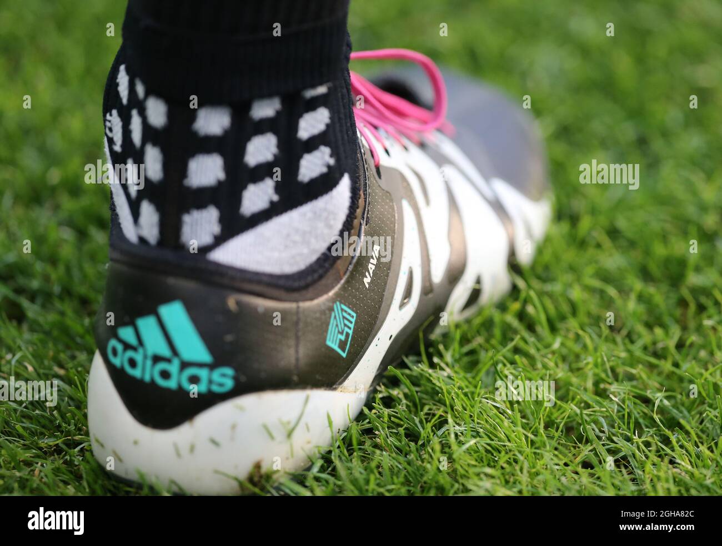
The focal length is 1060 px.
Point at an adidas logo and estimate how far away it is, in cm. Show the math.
Position in the image: (168, 356)
Edge pixels: (118, 331), (234, 380)
Size in the image = sqrt((234 - 118)**2 + (380 - 331)**2) = 126 px
Real size ~ 3.9 cm
Depth = focal length * real size / size in the image = 1060 * 3.9 / 126 = 32.8 cm
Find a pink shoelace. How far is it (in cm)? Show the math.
Position in the image: (397, 106)
Edge pixels: (351, 80), (452, 131)
Size in the image = sqrt((452 - 351)**2 + (131 - 80)**2) = 113 px
Real size ~ 4.8 cm
Depth = focal length * real size / size in the image = 1060 * 4.8 / 113 = 45.0 cm
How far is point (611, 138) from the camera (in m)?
0.613
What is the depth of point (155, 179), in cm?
32.2
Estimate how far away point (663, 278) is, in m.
0.490
